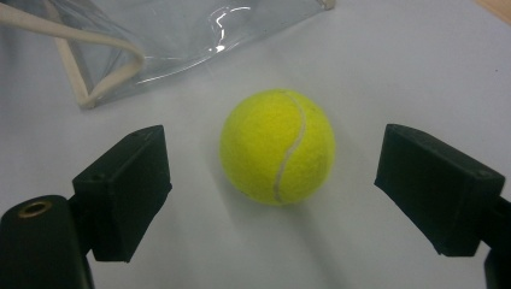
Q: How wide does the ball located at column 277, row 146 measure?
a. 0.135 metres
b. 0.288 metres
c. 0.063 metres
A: c
